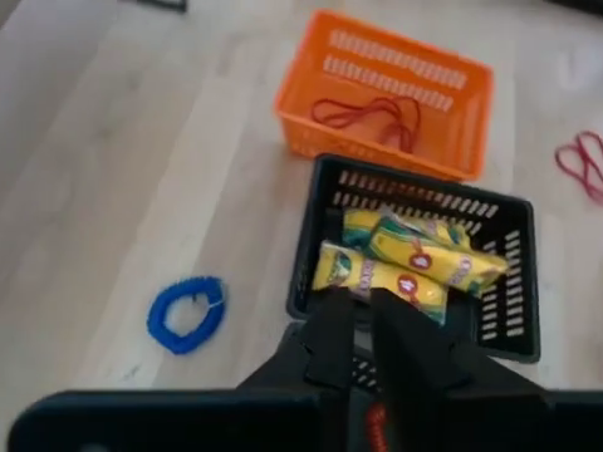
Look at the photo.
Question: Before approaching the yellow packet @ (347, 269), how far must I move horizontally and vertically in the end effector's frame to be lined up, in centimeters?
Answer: 0.7 cm to the right and 6.3 cm down

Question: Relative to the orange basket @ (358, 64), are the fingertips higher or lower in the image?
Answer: lower

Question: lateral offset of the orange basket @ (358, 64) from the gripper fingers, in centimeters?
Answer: 2.1 cm to the right

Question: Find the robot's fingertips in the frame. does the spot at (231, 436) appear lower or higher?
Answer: lower

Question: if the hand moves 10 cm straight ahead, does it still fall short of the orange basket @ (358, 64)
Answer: yes

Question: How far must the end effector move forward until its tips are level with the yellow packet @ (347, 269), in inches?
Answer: 6.0 in

